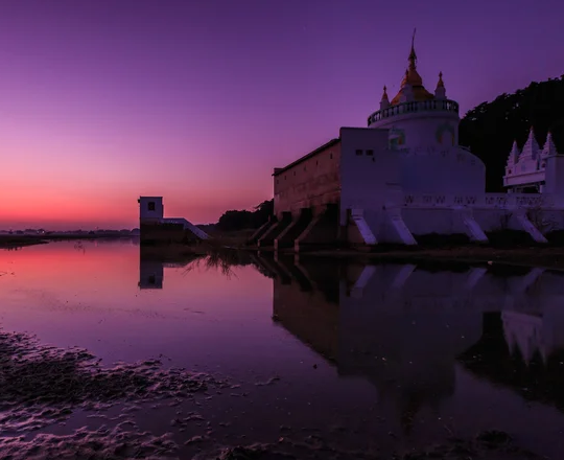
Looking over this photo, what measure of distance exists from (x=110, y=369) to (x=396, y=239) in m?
22.4

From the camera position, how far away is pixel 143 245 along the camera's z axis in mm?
41660

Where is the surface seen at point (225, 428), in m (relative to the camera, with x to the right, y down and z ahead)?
(-0.50, 1.75, 3.33)

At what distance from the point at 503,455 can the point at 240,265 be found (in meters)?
16.7

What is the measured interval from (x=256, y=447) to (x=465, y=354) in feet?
12.2

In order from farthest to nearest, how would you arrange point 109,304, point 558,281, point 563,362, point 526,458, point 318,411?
point 558,281, point 109,304, point 563,362, point 318,411, point 526,458

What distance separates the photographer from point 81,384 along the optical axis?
4327mm

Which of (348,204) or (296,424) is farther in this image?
(348,204)

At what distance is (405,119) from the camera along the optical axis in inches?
1270

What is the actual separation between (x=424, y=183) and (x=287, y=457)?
3059 cm

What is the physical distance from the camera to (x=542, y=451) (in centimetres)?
298

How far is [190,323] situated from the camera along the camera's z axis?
7.40 metres

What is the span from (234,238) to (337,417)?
46287 millimetres

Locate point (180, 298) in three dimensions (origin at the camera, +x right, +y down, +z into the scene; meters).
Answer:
(-2.72, 1.83, 10.12)

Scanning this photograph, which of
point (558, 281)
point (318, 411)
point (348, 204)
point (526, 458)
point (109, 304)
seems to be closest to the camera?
point (526, 458)

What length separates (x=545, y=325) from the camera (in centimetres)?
701

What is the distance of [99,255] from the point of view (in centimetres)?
2868

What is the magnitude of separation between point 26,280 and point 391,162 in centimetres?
2271

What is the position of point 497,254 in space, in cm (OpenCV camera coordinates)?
(1177, 135, 2092)

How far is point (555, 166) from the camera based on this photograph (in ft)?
95.3

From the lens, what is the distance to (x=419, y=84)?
36698mm

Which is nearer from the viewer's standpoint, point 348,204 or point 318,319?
point 318,319

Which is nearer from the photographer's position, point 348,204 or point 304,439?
point 304,439
